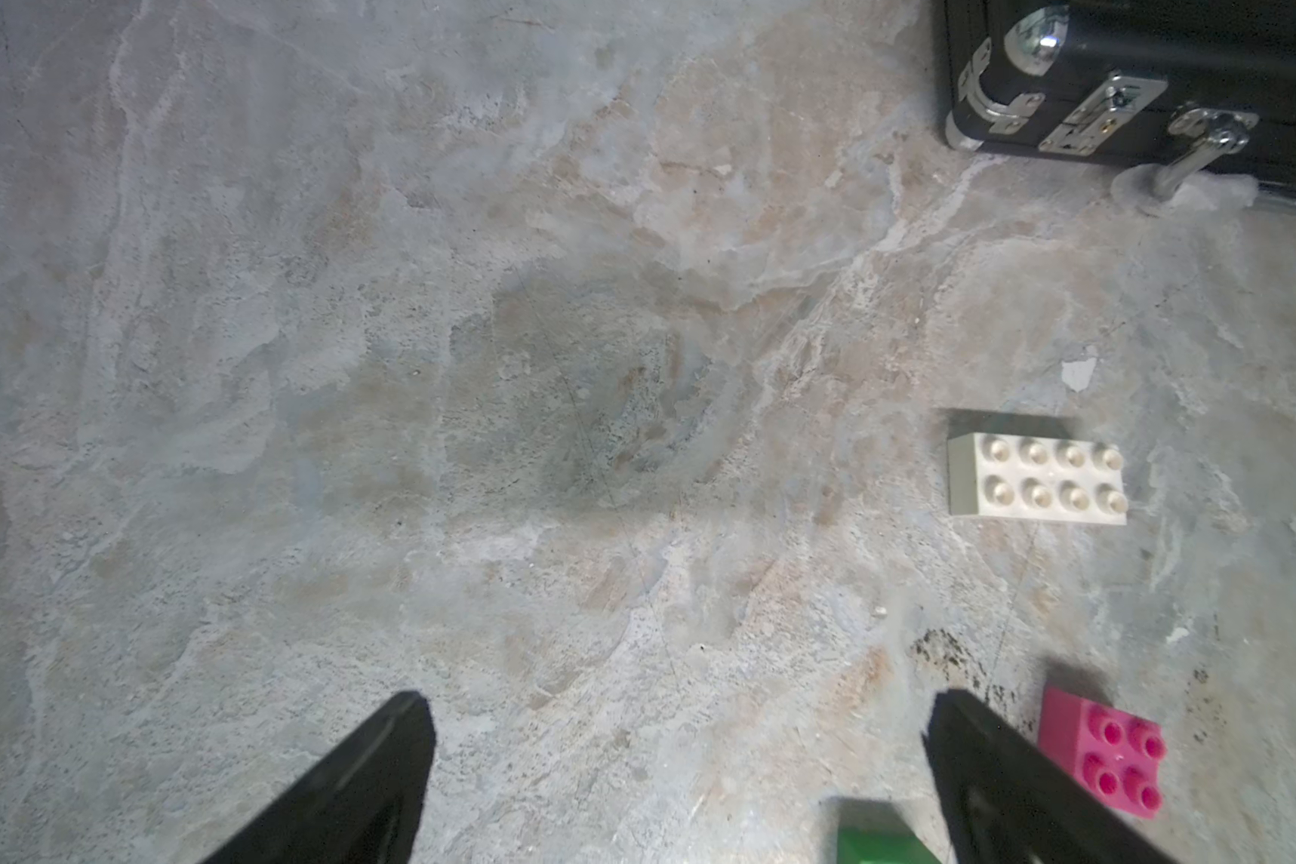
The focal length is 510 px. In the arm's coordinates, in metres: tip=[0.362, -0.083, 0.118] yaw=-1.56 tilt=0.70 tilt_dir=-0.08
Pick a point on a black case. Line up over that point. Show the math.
Black case: at (1280, 38)
Spot straight below the gripper: (659, 622)
Error right in the image ≈ 0.243 m
Error up in the image ≈ 0.210 m
Image right, in the arm's axes = (cos(yaw), sin(yaw)) = (cos(-1.56), sin(-1.56)) = (0.011, -1.000)
Image up, in the arm's axes = (-sin(yaw), cos(yaw)) = (1.000, 0.011)
Move = error right × image right + error up × image up = 0.243 × (0.011, -1.000) + 0.210 × (1.000, 0.011) = (0.213, -0.241) m
New position = tip + move = (0.362, -0.083) + (0.213, -0.241) = (0.575, -0.324) m
Length of the move = √(0.213² + (-0.241)²) = 0.322 m
Already lined up (within 0.02 m)? 0.322 ≥ 0.02, so no
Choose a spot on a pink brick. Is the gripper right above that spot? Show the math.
Pink brick: at (1109, 745)
Spot straight below the gripper: (659, 622)
Error right in the image ≈ 0.168 m
Error up in the image ≈ -0.041 m
Image right, in the arm's axes = (cos(yaw), sin(yaw)) = (cos(-1.56), sin(-1.56)) = (0.011, -1.000)
Image up, in the arm's axes = (-sin(yaw), cos(yaw)) = (1.000, 0.011)
Move = error right × image right + error up × image up = 0.168 × (0.011, -1.000) + (-0.041) × (1.000, 0.011) = (-0.039, -0.168) m
New position = tip + move = (0.362, -0.083) + (-0.039, -0.168) = (0.323, -0.251) m
Length of the move = √((-0.039)² + (-0.168)²) = 0.172 m
Lined up (within 0.02 m)? 0.172 ≥ 0.02, so no
